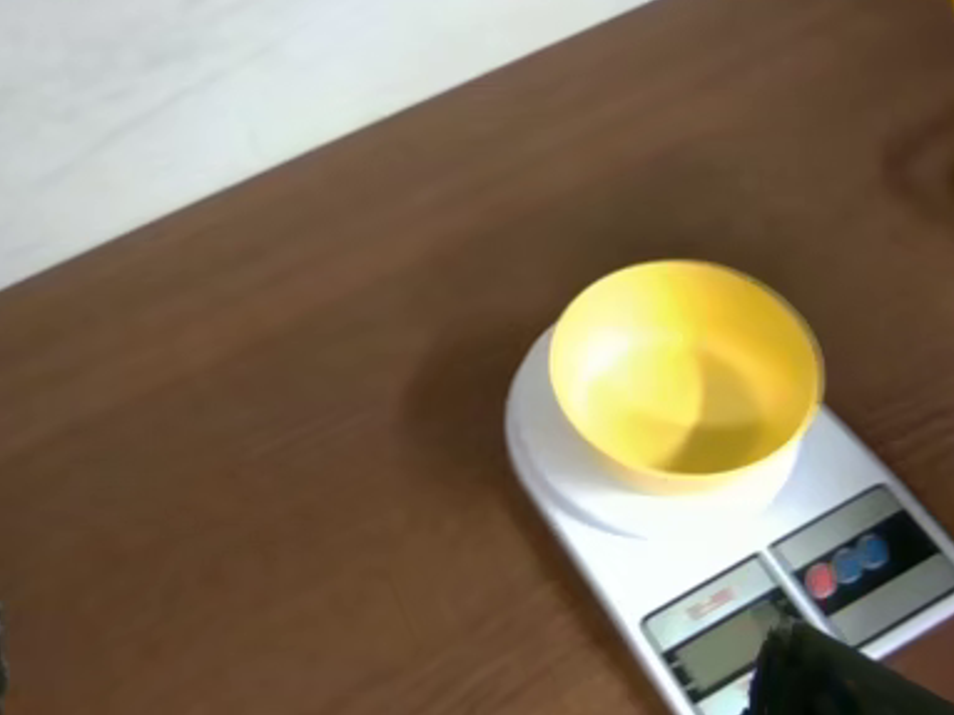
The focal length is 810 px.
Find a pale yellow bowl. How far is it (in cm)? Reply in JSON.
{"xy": [683, 355], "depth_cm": 42.3}
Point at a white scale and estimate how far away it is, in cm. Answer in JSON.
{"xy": [828, 554], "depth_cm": 37.6}
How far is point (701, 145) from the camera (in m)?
0.565
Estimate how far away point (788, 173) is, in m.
0.539
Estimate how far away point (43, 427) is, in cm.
51.9
